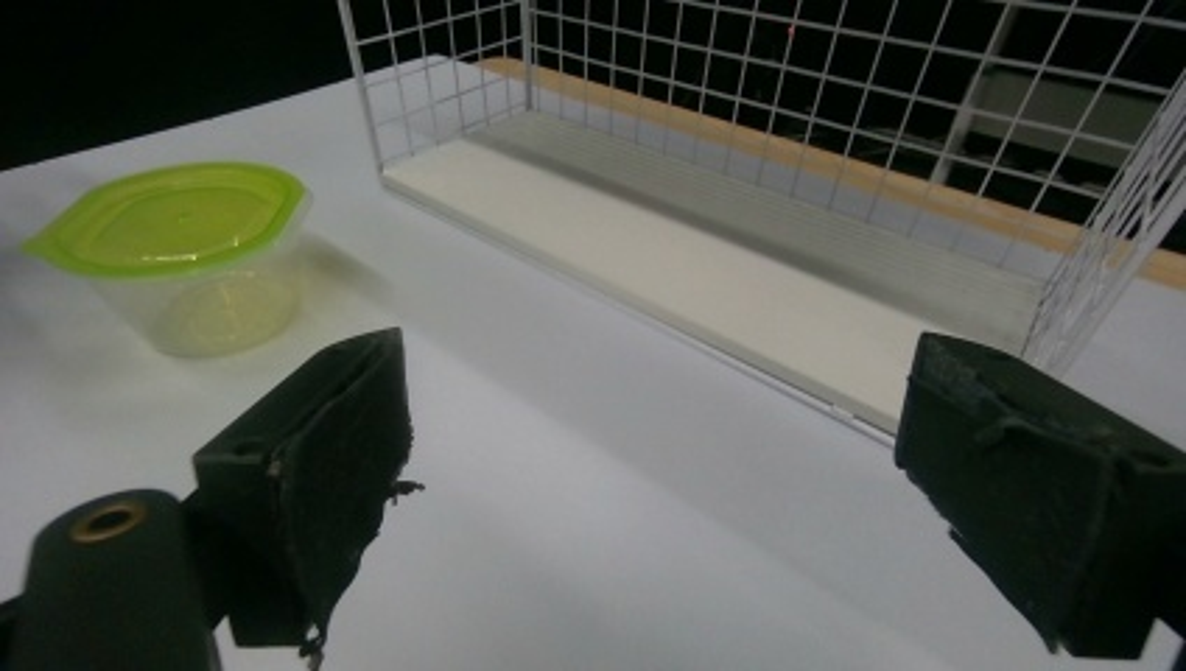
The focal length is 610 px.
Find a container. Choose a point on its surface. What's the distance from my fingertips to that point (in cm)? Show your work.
Where the fingertips would meet: pixel (639, 381), depth ≈ 11.2 cm
Container: pixel (180, 236), depth ≈ 27.1 cm
Ahead = object depth − fingertip depth = 27.1 − 11.2 = 15.9 cm
Right of the fingertips ≈ -19.3 cm
Down from the fingertips ≈ -5.4 cm
Straight-line distance = √(ahead² + right² + down²) = √(15.9² + (-19.3)² + (-5.4)²) = 25.6 cm
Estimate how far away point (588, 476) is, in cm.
25.3
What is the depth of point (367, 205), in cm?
41.2
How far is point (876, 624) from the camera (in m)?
0.209
